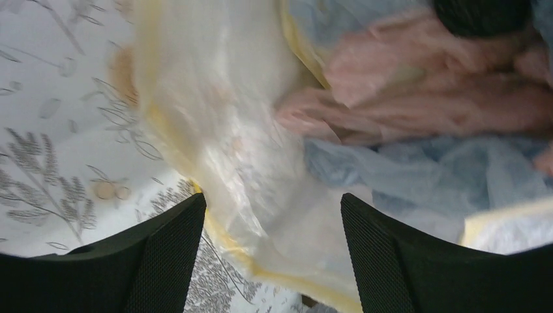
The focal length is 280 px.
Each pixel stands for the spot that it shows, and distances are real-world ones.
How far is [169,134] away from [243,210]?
95 mm

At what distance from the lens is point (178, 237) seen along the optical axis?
0.109 metres

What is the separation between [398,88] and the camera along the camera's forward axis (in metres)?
0.237

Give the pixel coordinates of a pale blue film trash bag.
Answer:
(443, 169)

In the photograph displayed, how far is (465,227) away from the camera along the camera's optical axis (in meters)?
0.155

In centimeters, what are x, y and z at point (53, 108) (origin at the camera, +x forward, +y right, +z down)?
(15.2, -12.3, -2.8)

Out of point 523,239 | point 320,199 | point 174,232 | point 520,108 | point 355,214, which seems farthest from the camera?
point 320,199

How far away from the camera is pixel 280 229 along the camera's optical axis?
29.1cm

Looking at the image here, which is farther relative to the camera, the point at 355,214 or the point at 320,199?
the point at 320,199

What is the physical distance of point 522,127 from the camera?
0.645 feet

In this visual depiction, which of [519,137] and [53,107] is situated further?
[519,137]

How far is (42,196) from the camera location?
15.3 centimetres

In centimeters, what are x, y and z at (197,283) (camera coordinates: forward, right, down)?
(23.4, -6.7, 10.4)

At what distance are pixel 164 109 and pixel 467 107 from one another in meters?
0.217

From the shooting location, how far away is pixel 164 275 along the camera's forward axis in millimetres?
96

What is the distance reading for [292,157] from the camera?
299mm

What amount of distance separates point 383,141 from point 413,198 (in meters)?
0.054
